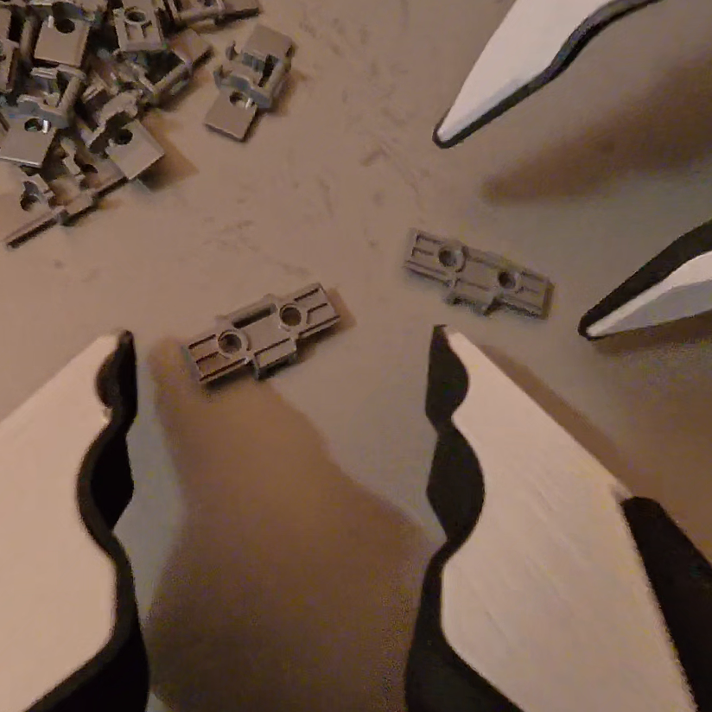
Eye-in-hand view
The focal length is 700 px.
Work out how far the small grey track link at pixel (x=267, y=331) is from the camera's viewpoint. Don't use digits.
seventeen centimetres

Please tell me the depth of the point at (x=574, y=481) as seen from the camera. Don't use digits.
ten centimetres

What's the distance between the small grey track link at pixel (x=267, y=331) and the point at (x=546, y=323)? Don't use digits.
eight centimetres

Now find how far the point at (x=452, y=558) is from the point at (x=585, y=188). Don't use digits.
sixteen centimetres

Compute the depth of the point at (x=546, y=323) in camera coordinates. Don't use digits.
nineteen centimetres

